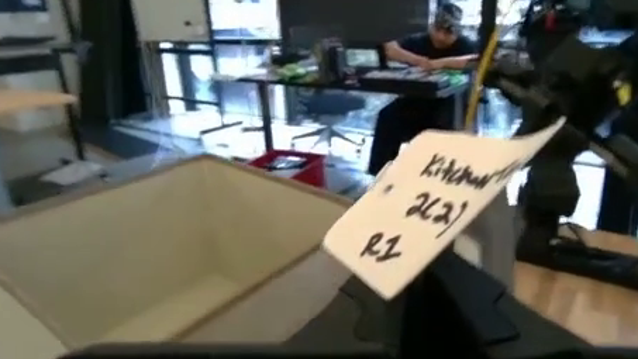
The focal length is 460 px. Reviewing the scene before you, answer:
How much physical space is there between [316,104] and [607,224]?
9.896ft

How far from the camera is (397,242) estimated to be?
0.255 ft

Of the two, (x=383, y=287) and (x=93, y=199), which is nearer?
(x=383, y=287)

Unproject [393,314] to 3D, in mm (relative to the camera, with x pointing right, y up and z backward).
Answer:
(11, -19, -65)

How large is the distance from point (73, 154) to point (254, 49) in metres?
1.697

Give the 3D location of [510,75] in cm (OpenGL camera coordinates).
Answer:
(20.5, 11.1, -46.9)

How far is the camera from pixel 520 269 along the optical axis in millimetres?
749

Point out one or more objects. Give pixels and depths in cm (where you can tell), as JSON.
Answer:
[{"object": "desk", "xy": [413, 86], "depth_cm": 226.6}, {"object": "white handwritten tag", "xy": [445, 200]}]

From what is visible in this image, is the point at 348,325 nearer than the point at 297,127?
Yes

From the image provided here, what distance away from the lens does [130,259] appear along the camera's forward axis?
0.602 m

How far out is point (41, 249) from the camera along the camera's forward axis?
1.684 ft

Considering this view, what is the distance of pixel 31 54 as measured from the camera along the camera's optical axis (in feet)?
9.677

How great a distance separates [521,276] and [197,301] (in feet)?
1.676

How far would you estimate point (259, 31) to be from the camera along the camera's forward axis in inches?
159.76

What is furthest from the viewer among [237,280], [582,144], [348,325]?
[237,280]

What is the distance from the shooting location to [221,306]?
0.352m

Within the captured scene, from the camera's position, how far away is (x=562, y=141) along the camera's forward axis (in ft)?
1.397

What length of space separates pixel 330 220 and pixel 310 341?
0.484 m
